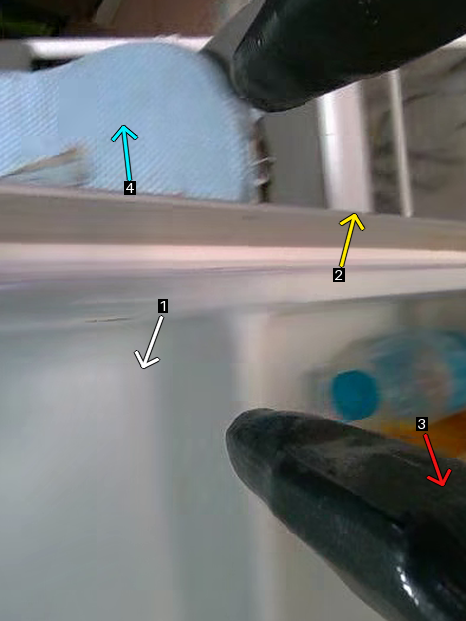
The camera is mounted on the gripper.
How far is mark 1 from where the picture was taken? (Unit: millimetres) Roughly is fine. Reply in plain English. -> Mark 1 is at a depth of 222 millimeters.
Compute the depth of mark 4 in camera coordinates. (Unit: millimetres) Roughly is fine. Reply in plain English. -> Mark 4 sits 493 millimeters from the camera.
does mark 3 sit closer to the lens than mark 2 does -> yes
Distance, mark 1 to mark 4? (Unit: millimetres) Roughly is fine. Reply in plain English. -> The 3D distance between mark 1 and mark 4 comes to 356 millimeters.
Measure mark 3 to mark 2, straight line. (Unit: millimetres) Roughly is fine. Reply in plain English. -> The direct distance between mark 3 and mark 2 works out to 285 millimeters.
